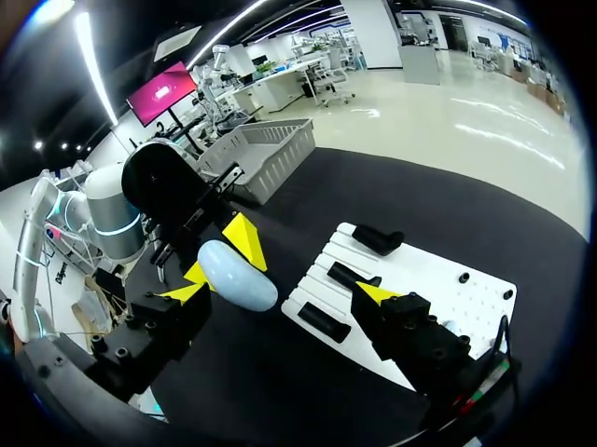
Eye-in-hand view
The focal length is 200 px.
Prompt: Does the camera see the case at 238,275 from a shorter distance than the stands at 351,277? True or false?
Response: True

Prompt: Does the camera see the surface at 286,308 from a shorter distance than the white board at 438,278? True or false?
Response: False

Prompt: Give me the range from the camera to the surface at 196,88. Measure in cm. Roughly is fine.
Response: About 139 centimetres from the camera.

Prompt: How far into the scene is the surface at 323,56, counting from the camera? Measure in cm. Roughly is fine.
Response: I'd say 307 centimetres.

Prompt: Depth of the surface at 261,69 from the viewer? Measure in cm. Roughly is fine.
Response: About 347 centimetres from the camera.

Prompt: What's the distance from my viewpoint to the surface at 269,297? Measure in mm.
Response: Estimated at 106 millimetres.

